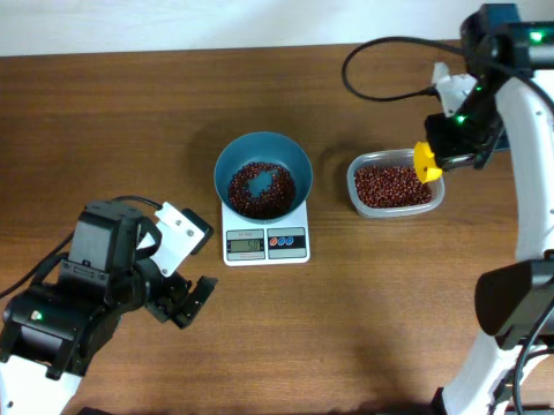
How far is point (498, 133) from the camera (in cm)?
62.1
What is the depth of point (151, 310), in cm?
62.8
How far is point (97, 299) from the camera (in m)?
0.506
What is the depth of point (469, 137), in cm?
63.7
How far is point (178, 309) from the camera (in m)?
0.636
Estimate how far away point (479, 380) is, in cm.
59.5
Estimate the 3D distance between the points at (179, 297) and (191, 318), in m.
0.037
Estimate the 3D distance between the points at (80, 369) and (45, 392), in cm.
4.3
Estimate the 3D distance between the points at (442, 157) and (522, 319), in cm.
24.0
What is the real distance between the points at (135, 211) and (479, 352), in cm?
41.0
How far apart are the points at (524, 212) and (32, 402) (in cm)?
46.7
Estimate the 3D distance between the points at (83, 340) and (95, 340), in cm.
1.1
